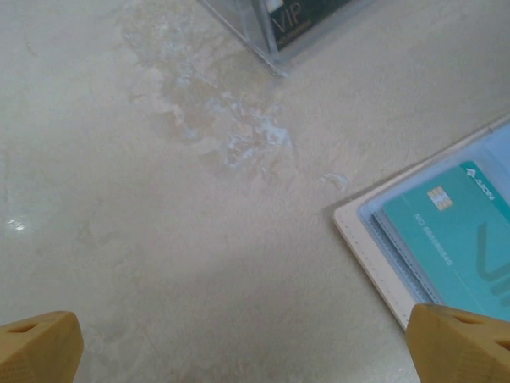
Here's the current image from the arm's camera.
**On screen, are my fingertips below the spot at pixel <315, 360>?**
no

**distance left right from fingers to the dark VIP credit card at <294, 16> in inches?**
right: 1.2 inches

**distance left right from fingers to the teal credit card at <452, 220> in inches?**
right: 4.1 inches

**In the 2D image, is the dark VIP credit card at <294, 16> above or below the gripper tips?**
above

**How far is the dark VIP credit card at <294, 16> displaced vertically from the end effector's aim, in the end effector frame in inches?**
up: 3.3 inches

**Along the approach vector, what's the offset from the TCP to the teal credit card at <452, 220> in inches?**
2.8 inches

